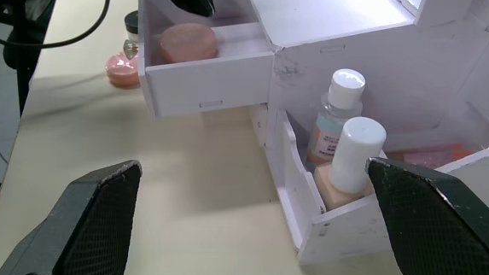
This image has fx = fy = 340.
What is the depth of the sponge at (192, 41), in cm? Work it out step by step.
Real size ~ 5.3 cm
Endpoints: (161, 45), (216, 39)
Size in the image = sqrt((216 - 161)**2 + (45 - 39)**2) = 55 px
Distance = focal length * real size / size in the image = 340 * 5.3 / 55 = 32.8 cm
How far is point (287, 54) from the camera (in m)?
0.247
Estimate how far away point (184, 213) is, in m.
0.288
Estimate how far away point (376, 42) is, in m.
0.252
